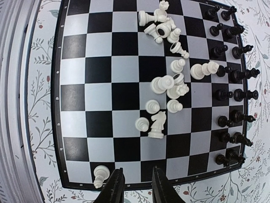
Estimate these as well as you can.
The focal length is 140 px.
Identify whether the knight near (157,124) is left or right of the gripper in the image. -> Right, no doubt.
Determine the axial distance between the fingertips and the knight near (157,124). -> Around 6.6 cm to go.
